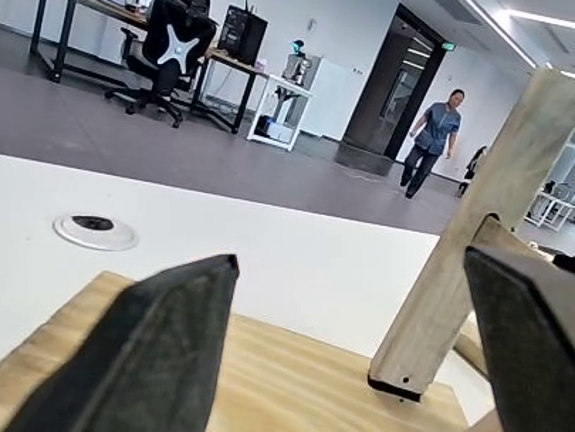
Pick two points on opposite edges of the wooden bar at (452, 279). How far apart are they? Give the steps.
True size ≈ 20.8 cm
Opposite edges: (391, 390), (566, 76)
Apparent size = √((566 − 391)² + (390 − 76)²) = 359 px
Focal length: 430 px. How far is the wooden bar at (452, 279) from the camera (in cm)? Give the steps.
Distance from the camera = focal length × true size ÷ apparent size = 430 × 20.8 ÷ 359 = 24.9 cm
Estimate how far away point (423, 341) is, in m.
0.27
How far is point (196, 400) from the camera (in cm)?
7.8
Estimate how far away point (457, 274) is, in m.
0.25
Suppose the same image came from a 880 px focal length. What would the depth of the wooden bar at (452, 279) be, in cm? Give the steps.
Distance from the camera = focal length × true size ÷ apparent size = 880 × 20.8 ÷ 359 = 51.0 cm
